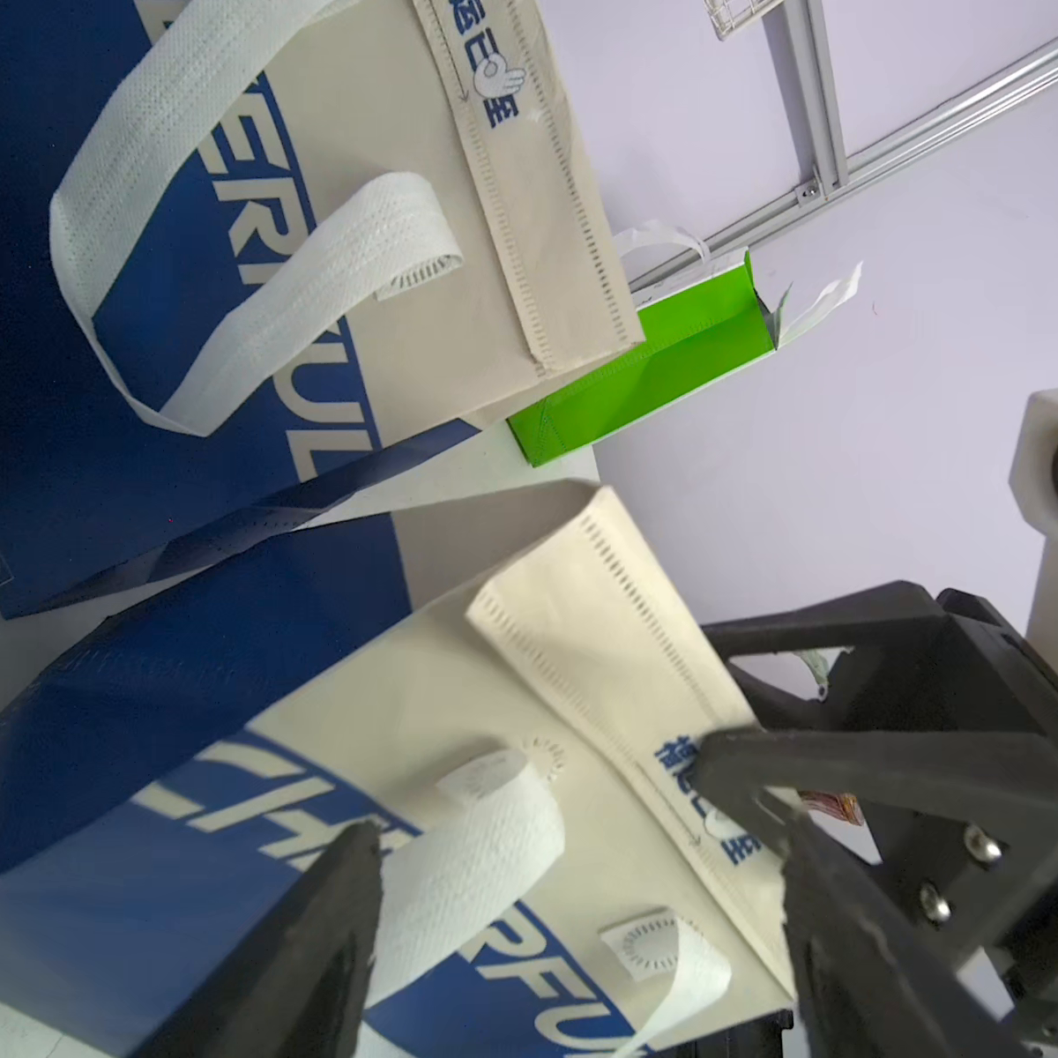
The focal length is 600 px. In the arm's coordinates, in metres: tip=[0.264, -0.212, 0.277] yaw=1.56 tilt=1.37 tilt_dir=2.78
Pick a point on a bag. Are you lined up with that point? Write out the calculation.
Bag: at (277, 707)
Spot straight below the gripper: (80, 937)
Error right in the image ≈ -0.018 m, ignoring height (the point only appears right of the landing spot because of the viewpoint)
Error up in the image ≈ 0.033 m
Image right, in the arm's axes = (cos(yaw), sin(yaw)) = (cos(1.56), sin(1.56)) = (0.011, 1.000)
Image up, in the arm's axes = (-sin(yaw), cos(yaw)) = (-1.000, 0.011)
Move = error right × image right + error up × image up = -0.018 × (0.011, 1.000) + 0.033 × (-1.000, 0.011) = (-0.033, -0.018) m
Goal = tip + move = (0.264, -0.212) + (-0.033, -0.018) = (0.231, -0.230) m
Length of the move = √((-0.033)² + (-0.018)²) = 0.038 m
Lined up (within 0.02 m)? 0.038 ≥ 0.02, so no
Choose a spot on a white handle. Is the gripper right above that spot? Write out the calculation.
White handle: at (383, 244)
Spot straight below the gripper: (80, 937)
Error right in the image ≈ -0.050 m, ignoring height (the point only appears right of the landing spot because of the viewpoint)
Error up in the image ≈ 0.138 m
Image right, in the arm's axes = (cos(yaw), sin(yaw)) = (cos(1.56), sin(1.56)) = (0.011, 1.000)
Image up, in the arm's axes = (-sin(yaw), cos(yaw)) = (-1.000, 0.011)
Move = error right × image right + error up × image up = -0.050 × (0.011, 1.000) + 0.138 × (-1.000, 0.011) = (-0.139, -0.048) m
Goal = tip + move = (0.264, -0.212) + (-0.139, -0.048) = (0.125, -0.260) m
Length of the move = √((-0.139)² + (-0.048)²) = 0.147 m
Lined up (within 0.02 m)? 0.147 ≥ 0.02, so no
